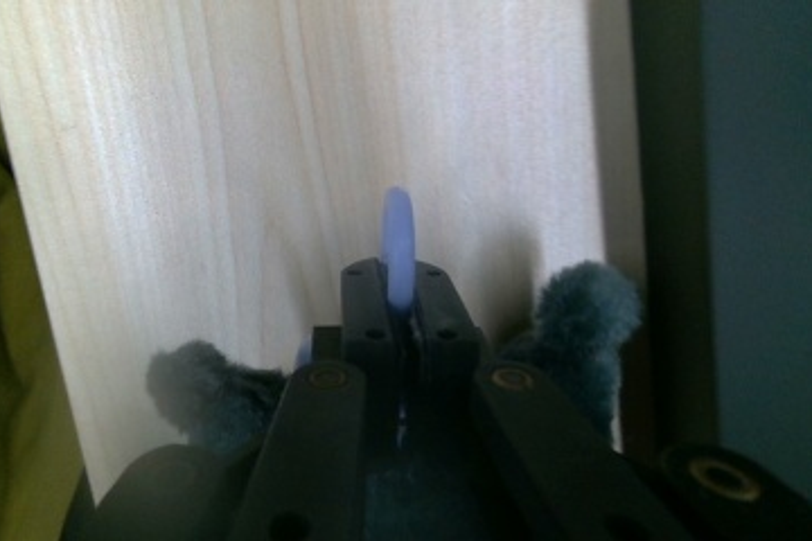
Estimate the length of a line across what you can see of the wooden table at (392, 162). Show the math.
True size: about 16.0 cm
Endpoints: (35, 247), (632, 106)
Apparent size = sqrt((632 - 35)^2 + (247 - 106)^2) = 613 px
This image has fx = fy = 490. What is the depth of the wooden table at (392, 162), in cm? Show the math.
Distance from the camera = focal length * true size / apparent size = 490 * 16.0 / 613 = 12.8 cm
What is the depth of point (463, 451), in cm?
8.1
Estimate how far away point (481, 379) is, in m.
0.07
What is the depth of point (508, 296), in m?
0.12
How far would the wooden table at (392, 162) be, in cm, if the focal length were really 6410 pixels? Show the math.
Distance from the camera = focal length * true size / apparent size = 6410 * 16.0 / 613 = 167.3 cm
